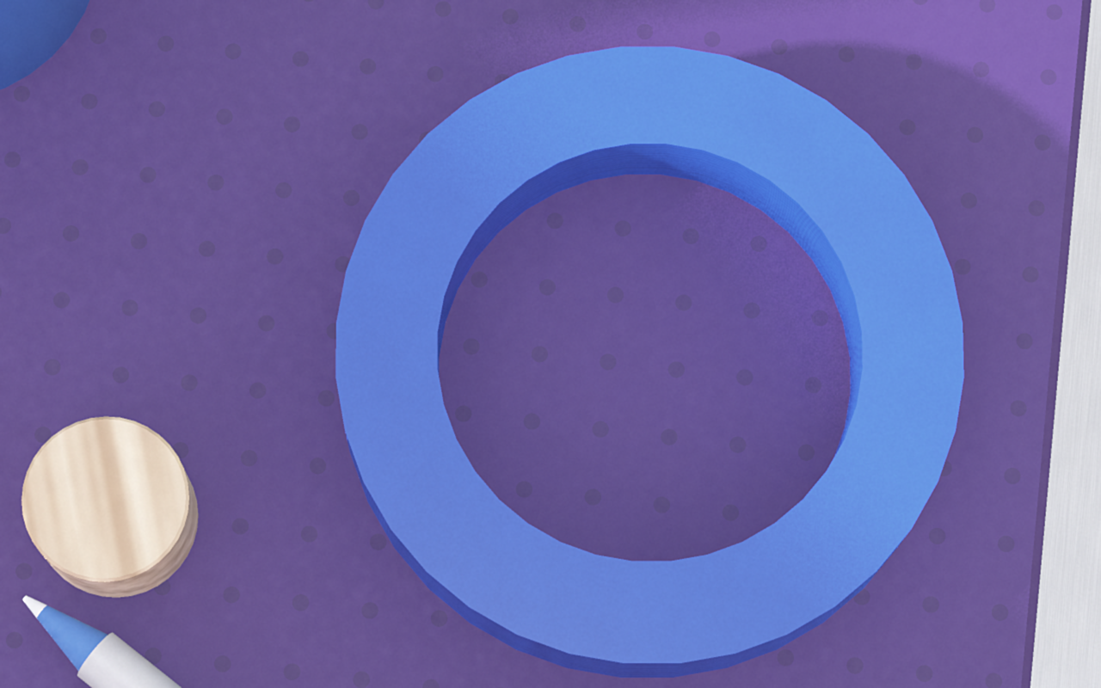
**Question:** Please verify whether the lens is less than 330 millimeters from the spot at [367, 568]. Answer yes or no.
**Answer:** no

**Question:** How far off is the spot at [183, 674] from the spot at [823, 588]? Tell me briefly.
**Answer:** Straight line: 117 millimeters.

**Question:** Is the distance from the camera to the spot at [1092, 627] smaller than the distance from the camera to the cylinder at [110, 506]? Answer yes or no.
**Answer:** no

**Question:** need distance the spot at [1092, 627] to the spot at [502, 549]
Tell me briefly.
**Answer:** ~723 millimeters

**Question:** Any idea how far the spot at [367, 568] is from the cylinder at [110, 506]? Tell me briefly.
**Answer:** It comes to 51 millimeters.

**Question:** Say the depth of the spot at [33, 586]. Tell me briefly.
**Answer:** 706 millimeters or so.

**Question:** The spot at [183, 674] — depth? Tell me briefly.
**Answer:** 703 millimeters from the camera.

